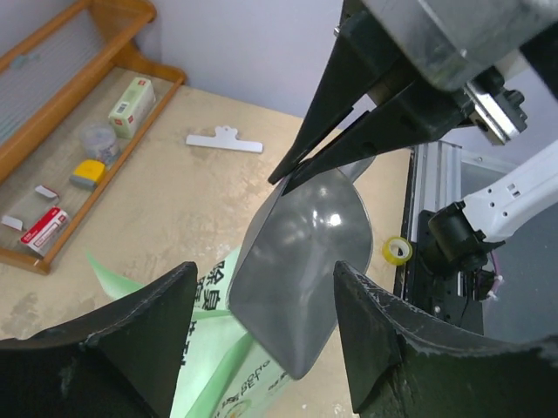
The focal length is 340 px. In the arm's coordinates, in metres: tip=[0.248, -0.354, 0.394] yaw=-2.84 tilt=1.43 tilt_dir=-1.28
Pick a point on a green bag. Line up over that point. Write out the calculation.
Green bag: pixel (229, 379)
Where the gripper would land: (263, 287)
Offset right in the picture ≈ -0.017 m
Offset up in the picture ≈ -0.032 m
Picture right, in the arm's axes = (cos(yaw), sin(yaw)) = (cos(-2.84), sin(-2.84)) = (-0.955, -0.297)
Picture up, in the arm's axes = (-sin(yaw), cos(yaw)) = (0.297, -0.955)
Move = offset right × picture right + offset up × picture up = -0.017 × (-0.955, -0.297) + (-0.032) × (0.297, -0.955) = (0.007, 0.036) m
New position = tip + move = (0.248, -0.354) + (0.007, 0.036) = (0.255, -0.318) m
Length of the move = √(0.007² + 0.036²) = 0.037 m
Lined up to begin with (within 0.02 m)? 0.037 ≥ 0.02, so no
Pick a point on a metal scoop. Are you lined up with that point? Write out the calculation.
Metal scoop: pixel (305, 230)
Where the gripper would land: (263, 287)
Offset right in the picture ≈ 0.028 m
Offset up in the picture ≈ 0.055 m
Picture right, in the arm's axes = (cos(yaw), sin(yaw)) = (cos(-2.84), sin(-2.84)) = (-0.955, -0.297)
Picture up, in the arm's axes = (-sin(yaw), cos(yaw)) = (0.297, -0.955)
Move = offset right × picture right + offset up × picture up = 0.028 × (-0.955, -0.297) + 0.055 × (0.297, -0.955) = (-0.010, -0.061) m
New position = tip + move = (0.248, -0.354) + (-0.010, -0.061) = (0.238, -0.415) m
Length of the move = √((-0.010)² + (-0.061)²) = 0.062 m
Lined up (within 0.02 m)? 0.062 ≥ 0.02, so no
